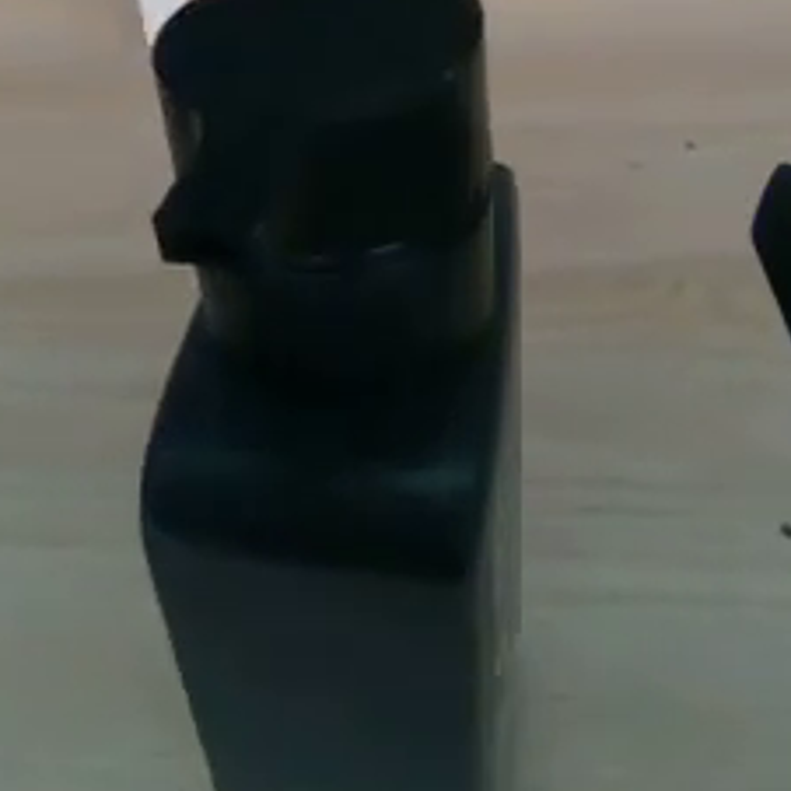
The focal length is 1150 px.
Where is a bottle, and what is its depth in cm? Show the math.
Location: (327, 467)
Edges: (166, 392), (516, 392)
Span in the image = 516 - 166 = 350 px
Actual span ≈ 3.7 cm
Distance from the camera = focal length · actual span / span in the image = 1150 · 3.7 / 350 = 12.2 cm
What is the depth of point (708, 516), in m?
0.225
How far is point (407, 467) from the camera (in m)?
0.113
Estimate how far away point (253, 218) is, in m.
0.103
